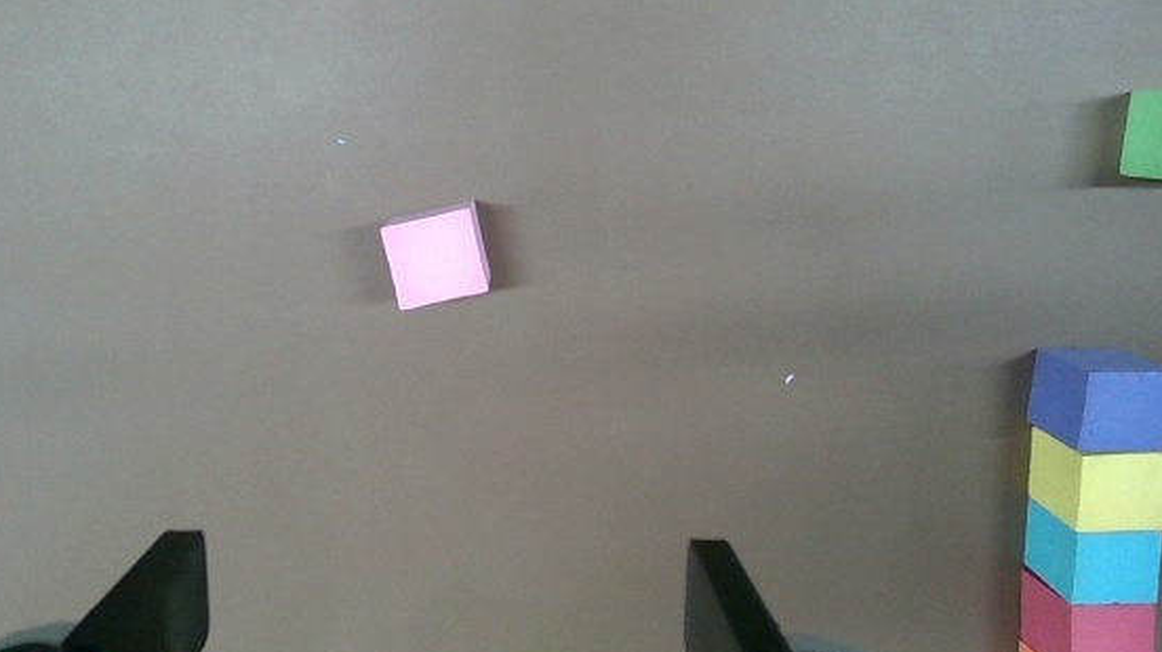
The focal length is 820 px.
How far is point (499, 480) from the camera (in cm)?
65.3
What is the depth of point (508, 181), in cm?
60.7
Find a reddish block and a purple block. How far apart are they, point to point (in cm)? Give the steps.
Reddish block: pixel (1089, 642), depth: about 60.3 cm
Purple block: pixel (1097, 400), depth: about 56.6 cm
Offset across the image: about 18.7 cm
Depth offset = 60.3 - 56.6 = 3.7 cm
Distance = sqrt(offset across the image^2 + depth offset^2) = sqrt(18.7^2 + 3.7^2) = 19.1 cm
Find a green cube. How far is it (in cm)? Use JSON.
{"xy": [1135, 156], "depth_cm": 57.7}
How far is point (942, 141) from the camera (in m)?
0.593
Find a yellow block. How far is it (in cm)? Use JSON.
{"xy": [1116, 489], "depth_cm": 57.8}
